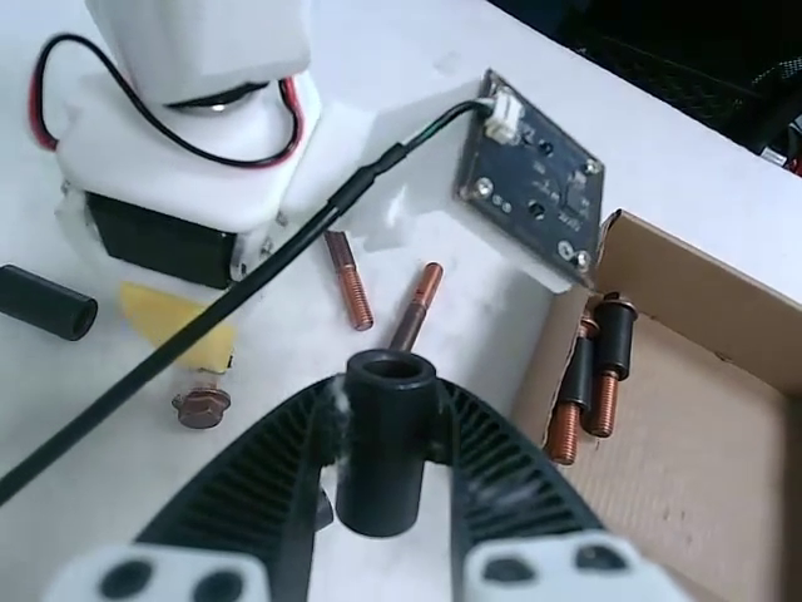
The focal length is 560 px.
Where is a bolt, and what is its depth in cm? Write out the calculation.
Location: (202, 408)
Edges: (196, 389), (211, 426)
Size in pixels = sqrt((211 - 196)^2 + (426 - 389)^2) = 40 px
Physical size ≈ 1.5 cm
Distance = focal length * physical size / size in pixels = 560 * 1.5 / 40 = 21.0 cm
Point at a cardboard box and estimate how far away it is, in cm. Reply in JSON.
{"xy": [694, 477], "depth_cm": 26.2}
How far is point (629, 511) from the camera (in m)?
0.244
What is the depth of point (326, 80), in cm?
34.1
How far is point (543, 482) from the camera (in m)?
0.095
